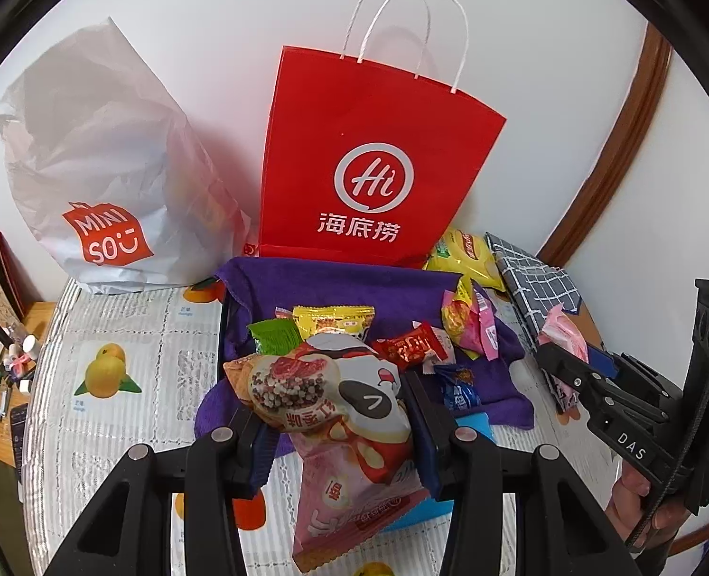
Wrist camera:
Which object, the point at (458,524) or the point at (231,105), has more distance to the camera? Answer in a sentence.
Between the point at (458,524) and the point at (231,105), the greater distance from the camera belongs to the point at (231,105).
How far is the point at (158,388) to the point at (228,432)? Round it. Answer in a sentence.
The point at (158,388) and the point at (228,432) are 23 centimeters apart.
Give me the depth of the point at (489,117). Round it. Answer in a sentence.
The point at (489,117) lies at roughly 24 centimeters from the camera.
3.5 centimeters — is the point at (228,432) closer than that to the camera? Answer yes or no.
No.
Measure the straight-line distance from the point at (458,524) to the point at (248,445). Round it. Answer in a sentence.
As the crow flies, the point at (458,524) to the point at (248,445) is 6 centimeters.
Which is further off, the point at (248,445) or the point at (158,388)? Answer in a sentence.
Comparing the point at (158,388) and the point at (248,445), the more distant object is the point at (158,388).
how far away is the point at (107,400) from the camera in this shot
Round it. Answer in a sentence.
The distance from the camera to the point at (107,400) is 20 centimeters.
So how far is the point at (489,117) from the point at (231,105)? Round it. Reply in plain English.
Straight-line distance, the point at (489,117) to the point at (231,105): 30 centimeters.
